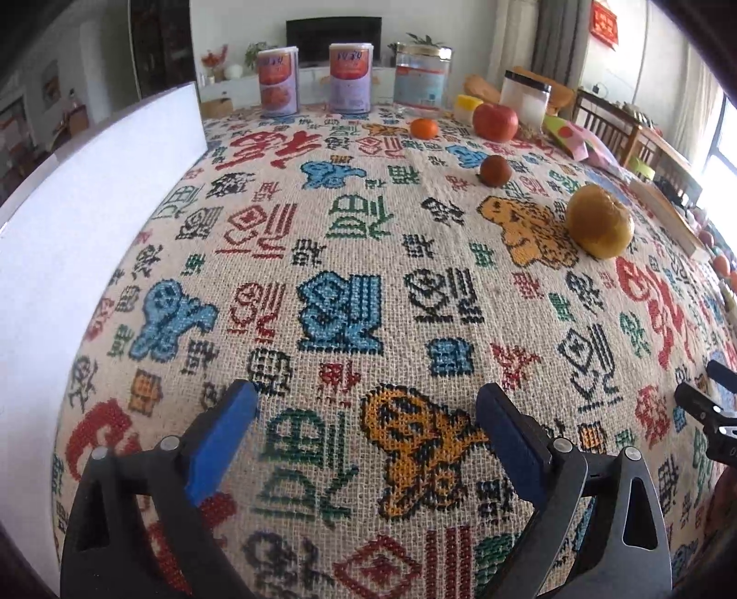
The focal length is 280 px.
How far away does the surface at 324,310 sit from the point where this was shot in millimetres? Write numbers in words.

One hundred forty-five millimetres

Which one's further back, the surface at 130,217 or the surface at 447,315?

The surface at 130,217

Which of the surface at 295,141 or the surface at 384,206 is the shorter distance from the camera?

The surface at 384,206

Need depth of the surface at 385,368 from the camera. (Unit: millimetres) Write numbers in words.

One hundred twenty-six millimetres

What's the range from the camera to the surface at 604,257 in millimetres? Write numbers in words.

One hundred seventy-five millimetres

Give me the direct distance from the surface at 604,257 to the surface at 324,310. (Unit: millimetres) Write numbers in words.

Two hundred thirty millimetres

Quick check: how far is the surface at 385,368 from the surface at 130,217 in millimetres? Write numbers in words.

Two hundred thirty-nine millimetres

